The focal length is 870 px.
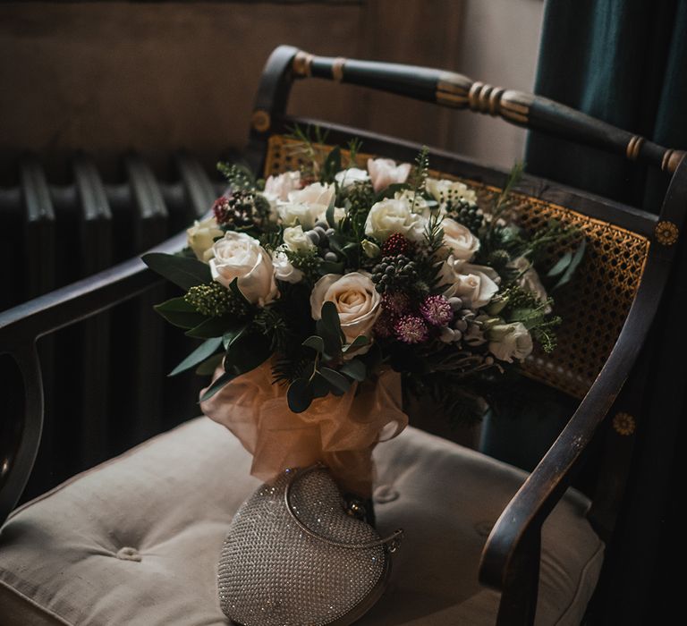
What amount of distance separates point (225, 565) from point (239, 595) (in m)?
0.04

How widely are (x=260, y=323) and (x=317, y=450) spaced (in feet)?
0.62

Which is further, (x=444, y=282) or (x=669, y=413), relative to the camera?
(x=669, y=413)

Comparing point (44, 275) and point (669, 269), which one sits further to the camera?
point (44, 275)

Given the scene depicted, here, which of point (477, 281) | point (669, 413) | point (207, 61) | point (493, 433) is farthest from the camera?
point (207, 61)

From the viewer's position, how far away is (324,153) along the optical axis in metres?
1.19

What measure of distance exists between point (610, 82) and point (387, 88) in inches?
11.5

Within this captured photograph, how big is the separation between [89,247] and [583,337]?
2.67 feet

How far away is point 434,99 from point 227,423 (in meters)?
0.51

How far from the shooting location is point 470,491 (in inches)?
42.8

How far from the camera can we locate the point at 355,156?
3.75 feet

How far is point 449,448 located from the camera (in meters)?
1.17

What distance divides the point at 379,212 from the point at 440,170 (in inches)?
11.4

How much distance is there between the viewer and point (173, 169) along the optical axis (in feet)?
5.47

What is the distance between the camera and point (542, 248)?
3.43ft

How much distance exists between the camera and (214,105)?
1677 millimetres

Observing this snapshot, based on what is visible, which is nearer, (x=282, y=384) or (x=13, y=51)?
(x=282, y=384)

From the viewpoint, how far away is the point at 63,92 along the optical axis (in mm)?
1530

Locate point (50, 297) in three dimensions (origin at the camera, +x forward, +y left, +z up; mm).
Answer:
(1001, 336, 18)

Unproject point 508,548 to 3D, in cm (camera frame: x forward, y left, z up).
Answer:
(71, -13, -19)

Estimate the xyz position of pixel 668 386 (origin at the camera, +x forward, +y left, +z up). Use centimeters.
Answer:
(108, -40, -9)

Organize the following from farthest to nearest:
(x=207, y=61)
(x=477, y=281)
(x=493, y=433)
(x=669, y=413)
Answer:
1. (x=207, y=61)
2. (x=493, y=433)
3. (x=669, y=413)
4. (x=477, y=281)

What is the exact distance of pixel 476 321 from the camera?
33.8 inches
